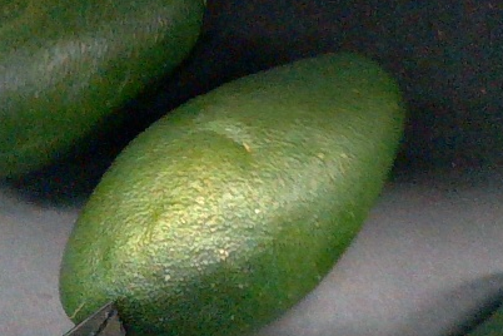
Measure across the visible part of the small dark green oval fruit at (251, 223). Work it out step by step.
Physical size ≈ 5.0 cm
Edge pixels: (166, 117), (307, 293)
Apparent size = √((307 - 166)² + (293 - 117)²) = 226 px
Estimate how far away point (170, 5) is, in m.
0.126
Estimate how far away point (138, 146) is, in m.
0.109
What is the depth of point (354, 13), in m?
0.164
